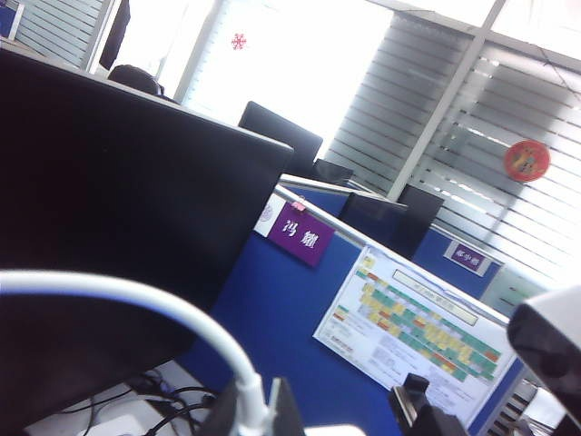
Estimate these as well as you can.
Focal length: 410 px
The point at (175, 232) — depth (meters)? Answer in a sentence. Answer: Relative to the camera, the point at (175, 232) sits at a depth of 0.45 m.
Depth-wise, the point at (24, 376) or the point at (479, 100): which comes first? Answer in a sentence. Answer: Comparing the point at (24, 376) and the point at (479, 100), the smaller distance from the camera belongs to the point at (24, 376).
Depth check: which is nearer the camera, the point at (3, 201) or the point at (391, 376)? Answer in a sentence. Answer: Looking at the point at (3, 201) and the point at (391, 376), what sits nearer the lens is the point at (3, 201).
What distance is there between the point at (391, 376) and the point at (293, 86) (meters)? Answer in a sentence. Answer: The segment joining the point at (391, 376) and the point at (293, 86) has a length of 1.83 m.
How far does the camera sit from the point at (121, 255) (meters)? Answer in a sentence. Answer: In camera coordinates, the point at (121, 255) has a depth of 0.40 m.
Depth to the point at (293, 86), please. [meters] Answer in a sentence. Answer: Looking through the camera, the point at (293, 86) is about 2.25 m away.
